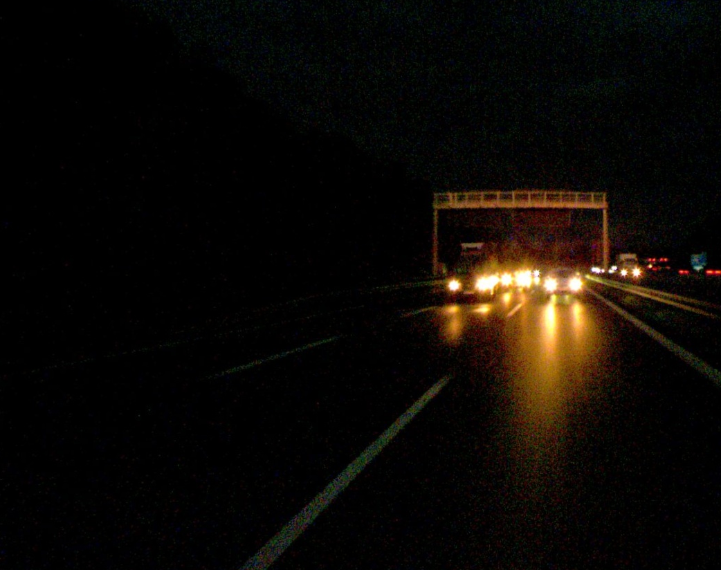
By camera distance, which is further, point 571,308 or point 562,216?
point 562,216

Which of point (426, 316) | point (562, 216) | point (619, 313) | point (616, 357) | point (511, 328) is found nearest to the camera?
point (616, 357)

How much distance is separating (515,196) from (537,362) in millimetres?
50317

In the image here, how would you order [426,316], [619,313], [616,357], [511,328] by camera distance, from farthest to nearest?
[426,316], [619,313], [511,328], [616,357]

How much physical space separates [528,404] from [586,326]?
932 cm

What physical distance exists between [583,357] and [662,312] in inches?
313

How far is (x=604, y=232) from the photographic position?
60.2 meters

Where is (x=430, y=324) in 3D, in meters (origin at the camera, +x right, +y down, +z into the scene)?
(2.00, 1.19, 19.12)

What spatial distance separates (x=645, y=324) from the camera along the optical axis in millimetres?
15814

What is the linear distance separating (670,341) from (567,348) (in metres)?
2.30

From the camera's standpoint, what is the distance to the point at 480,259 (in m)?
31.3

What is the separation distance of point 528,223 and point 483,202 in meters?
4.83

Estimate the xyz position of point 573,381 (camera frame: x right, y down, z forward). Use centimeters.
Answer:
(292, 139, 859)

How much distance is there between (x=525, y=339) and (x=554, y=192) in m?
47.5

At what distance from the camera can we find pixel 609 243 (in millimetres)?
55915

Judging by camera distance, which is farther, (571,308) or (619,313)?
(571,308)

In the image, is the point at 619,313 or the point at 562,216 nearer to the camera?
the point at 619,313

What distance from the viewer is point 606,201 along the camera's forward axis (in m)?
56.6

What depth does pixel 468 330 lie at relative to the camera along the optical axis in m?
16.9

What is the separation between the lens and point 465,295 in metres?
30.3

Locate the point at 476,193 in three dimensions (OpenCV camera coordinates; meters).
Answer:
(10.77, -8.92, 60.75)

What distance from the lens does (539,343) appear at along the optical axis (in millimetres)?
13348

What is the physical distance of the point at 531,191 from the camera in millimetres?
58059
